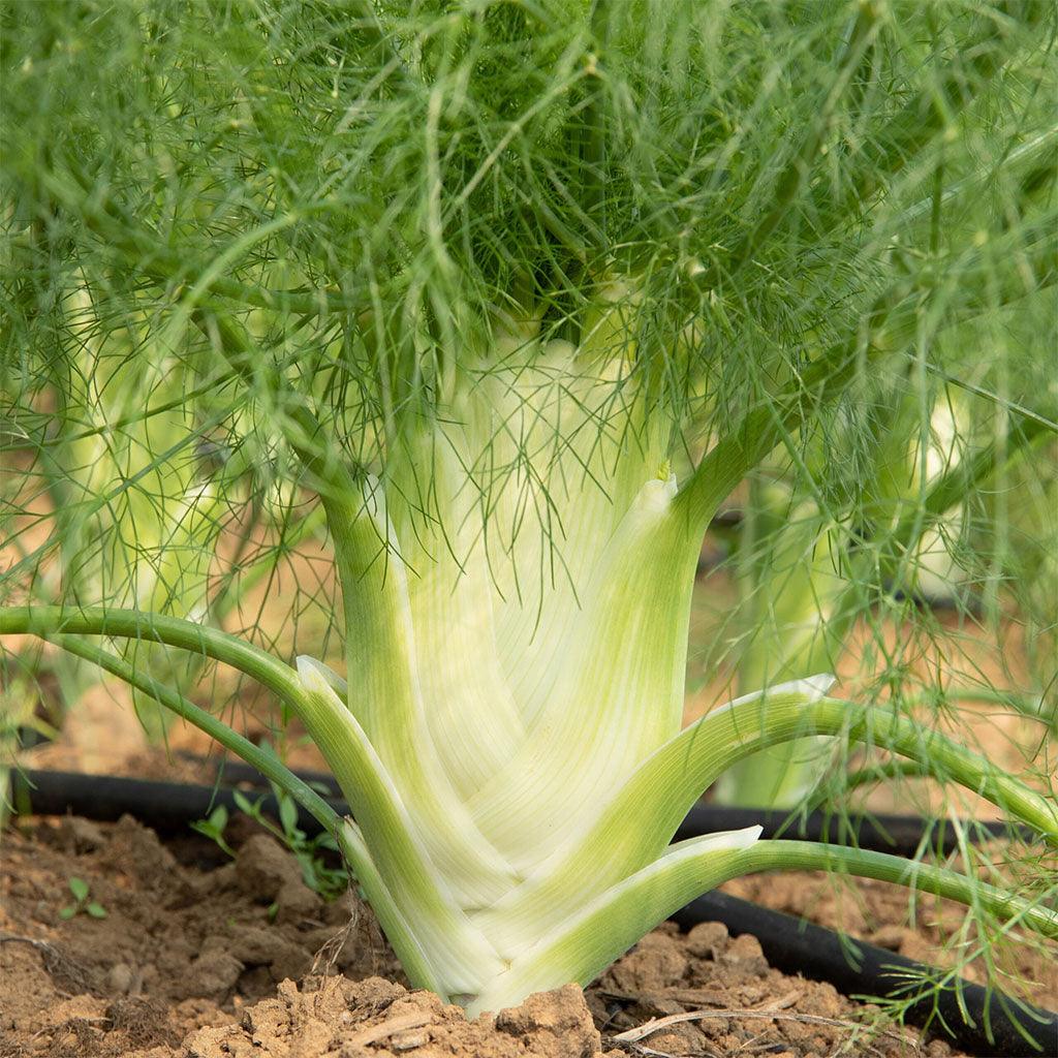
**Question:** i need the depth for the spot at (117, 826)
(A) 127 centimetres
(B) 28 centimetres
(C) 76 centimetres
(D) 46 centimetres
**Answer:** (C)

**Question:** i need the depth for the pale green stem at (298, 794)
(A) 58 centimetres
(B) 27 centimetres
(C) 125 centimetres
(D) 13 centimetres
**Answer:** (A)

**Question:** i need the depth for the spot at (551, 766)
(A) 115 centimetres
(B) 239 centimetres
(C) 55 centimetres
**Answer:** (C)

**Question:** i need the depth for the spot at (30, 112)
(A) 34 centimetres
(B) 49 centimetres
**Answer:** (B)

